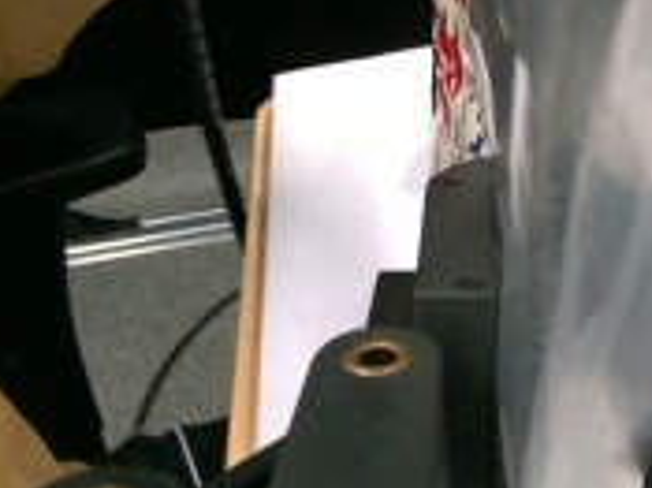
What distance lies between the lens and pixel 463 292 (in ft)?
0.27

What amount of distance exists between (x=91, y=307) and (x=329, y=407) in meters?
1.42

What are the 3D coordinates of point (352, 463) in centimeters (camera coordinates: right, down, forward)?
(0.2, 1.6, 6.3)

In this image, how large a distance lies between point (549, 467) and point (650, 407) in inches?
0.45

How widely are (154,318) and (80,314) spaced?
12.9 centimetres

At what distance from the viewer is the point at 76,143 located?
0.46 metres

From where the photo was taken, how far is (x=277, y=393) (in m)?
0.33

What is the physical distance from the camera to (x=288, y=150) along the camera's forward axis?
444 mm

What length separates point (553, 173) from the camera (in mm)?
59

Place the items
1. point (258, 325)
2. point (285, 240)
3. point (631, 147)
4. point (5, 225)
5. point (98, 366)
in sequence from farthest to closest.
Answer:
point (98, 366) → point (5, 225) → point (285, 240) → point (258, 325) → point (631, 147)

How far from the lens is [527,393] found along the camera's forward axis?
7.3 cm

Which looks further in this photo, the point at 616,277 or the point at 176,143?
the point at 176,143

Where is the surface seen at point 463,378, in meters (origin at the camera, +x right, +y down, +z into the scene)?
(0.014, 0.014, 0.084)

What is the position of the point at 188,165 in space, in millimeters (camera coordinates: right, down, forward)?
(-259, -155, 1648)

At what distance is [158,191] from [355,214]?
126.4 centimetres

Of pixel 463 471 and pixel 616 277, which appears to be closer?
pixel 616 277

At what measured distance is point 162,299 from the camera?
1411 millimetres

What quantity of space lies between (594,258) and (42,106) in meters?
0.47

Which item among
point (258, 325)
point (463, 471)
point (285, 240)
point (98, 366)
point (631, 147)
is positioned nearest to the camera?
point (631, 147)

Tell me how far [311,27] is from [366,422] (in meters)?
1.26

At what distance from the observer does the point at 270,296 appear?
1.222ft

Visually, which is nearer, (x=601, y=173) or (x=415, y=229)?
(x=601, y=173)

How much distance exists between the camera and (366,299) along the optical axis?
35.3cm
